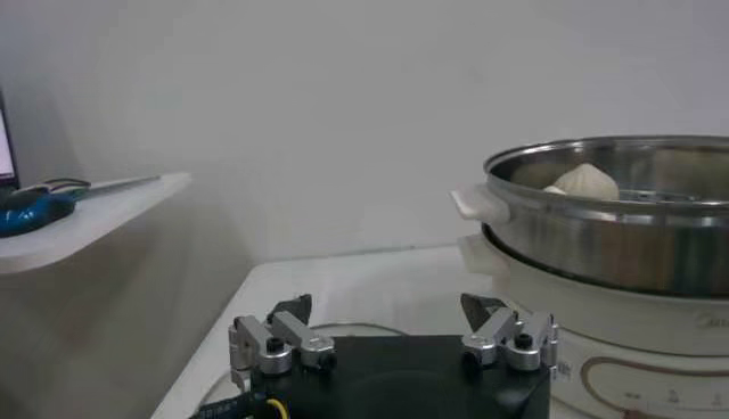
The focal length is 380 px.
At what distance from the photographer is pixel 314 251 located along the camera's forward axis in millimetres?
765

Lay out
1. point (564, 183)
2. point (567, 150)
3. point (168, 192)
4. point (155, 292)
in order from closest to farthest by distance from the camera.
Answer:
1. point (564, 183)
2. point (567, 150)
3. point (168, 192)
4. point (155, 292)

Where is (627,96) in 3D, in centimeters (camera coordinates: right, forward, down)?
(46.2, 66.0, -20.8)

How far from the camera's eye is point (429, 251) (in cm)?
73.7

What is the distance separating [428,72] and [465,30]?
0.09 meters

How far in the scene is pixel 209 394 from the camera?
17.19 inches

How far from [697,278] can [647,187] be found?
257 millimetres

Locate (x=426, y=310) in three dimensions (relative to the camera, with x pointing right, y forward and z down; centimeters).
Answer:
(8.6, 54.9, 14.2)

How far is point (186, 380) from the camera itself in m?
0.46

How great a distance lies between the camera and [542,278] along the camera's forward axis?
1.101ft

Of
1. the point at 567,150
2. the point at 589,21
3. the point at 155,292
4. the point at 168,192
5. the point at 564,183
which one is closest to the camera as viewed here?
the point at 564,183

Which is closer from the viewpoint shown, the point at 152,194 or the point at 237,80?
the point at 152,194

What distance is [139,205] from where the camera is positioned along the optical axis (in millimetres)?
488

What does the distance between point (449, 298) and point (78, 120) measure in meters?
0.74

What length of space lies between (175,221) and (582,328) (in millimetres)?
720

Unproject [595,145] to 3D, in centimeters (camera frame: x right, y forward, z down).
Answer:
(30.5, 49.9, -9.1)

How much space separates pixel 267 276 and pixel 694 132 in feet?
2.74

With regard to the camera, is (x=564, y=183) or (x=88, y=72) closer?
(x=564, y=183)

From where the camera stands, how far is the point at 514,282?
1.227 feet

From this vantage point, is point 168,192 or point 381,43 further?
point 381,43

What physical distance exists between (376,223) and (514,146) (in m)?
0.30

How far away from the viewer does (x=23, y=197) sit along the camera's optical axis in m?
0.41

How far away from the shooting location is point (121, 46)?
0.65 m
